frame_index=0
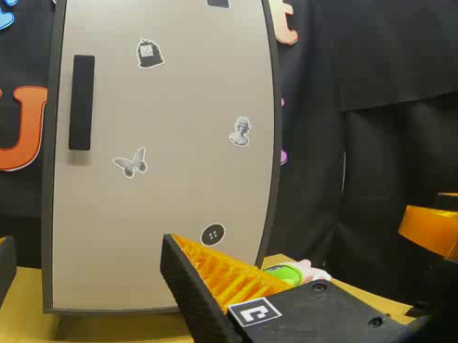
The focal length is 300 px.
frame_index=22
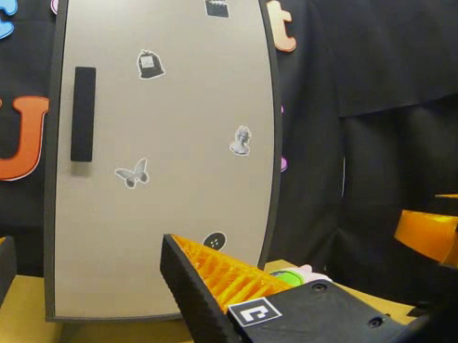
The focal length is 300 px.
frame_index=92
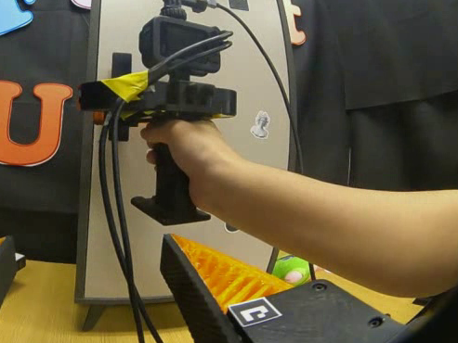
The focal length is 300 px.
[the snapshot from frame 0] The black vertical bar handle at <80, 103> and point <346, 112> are 109 cm apart.
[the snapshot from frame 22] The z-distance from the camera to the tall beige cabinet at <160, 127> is 41 cm.
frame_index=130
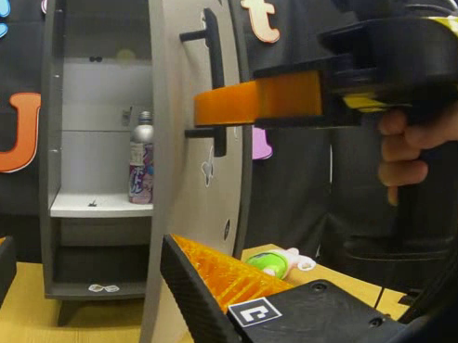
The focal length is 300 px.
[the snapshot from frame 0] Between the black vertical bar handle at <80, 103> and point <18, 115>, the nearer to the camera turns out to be the black vertical bar handle at <80, 103>.
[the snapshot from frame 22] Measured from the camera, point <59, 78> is 33 cm away.
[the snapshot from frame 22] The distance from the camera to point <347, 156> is 121 cm.
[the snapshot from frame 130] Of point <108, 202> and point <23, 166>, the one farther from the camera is point <23, 166>.
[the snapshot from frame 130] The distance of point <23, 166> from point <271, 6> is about 122 cm.
